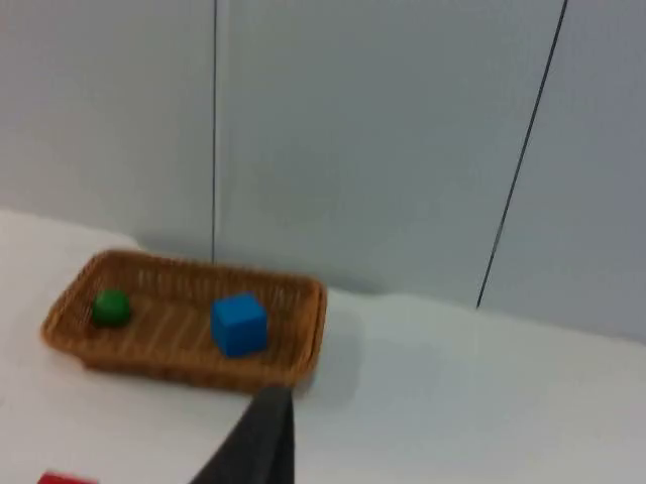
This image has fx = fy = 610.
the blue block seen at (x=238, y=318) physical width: 6.5 centimetres.
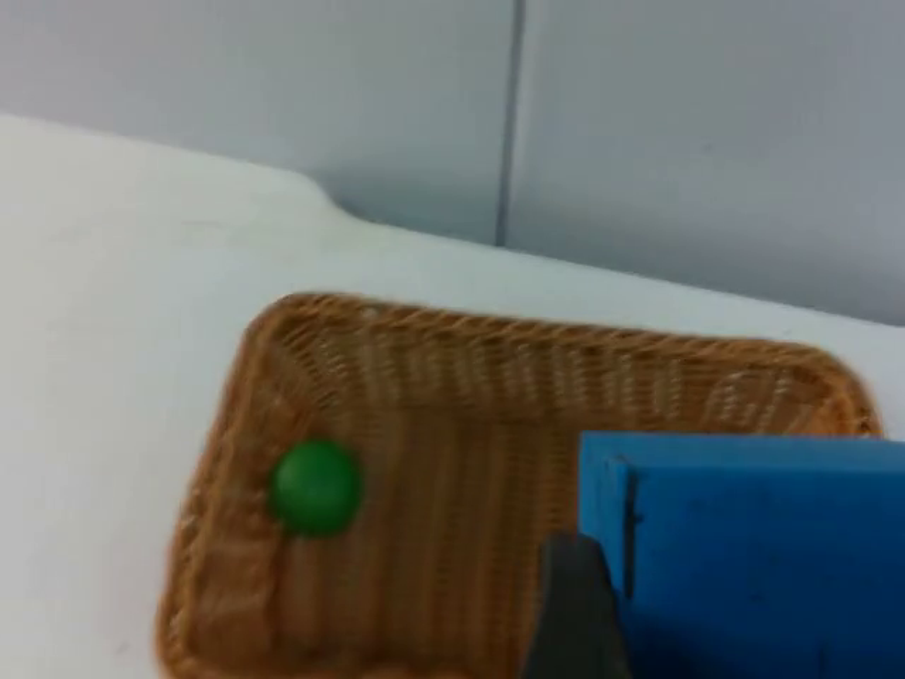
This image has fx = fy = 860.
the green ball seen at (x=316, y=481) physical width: 4.0 centimetres.
